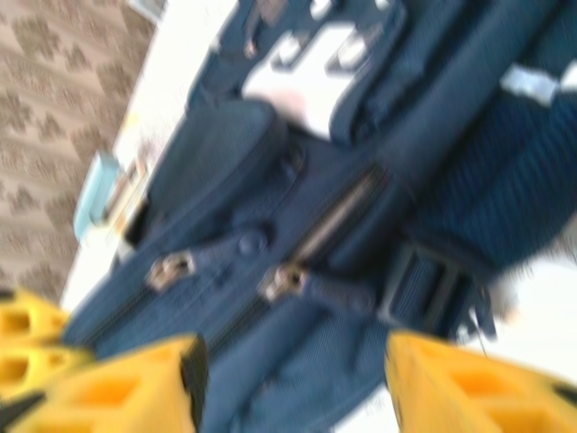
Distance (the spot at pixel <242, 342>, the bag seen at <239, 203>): 5 centimetres
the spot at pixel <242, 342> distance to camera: 14 centimetres
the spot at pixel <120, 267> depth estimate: 14 centimetres
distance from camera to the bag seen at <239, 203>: 15 centimetres
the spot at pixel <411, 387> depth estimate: 8 centimetres
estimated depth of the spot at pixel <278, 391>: 15 centimetres
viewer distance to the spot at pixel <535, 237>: 13 centimetres
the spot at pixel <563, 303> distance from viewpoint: 17 centimetres
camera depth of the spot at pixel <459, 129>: 13 centimetres
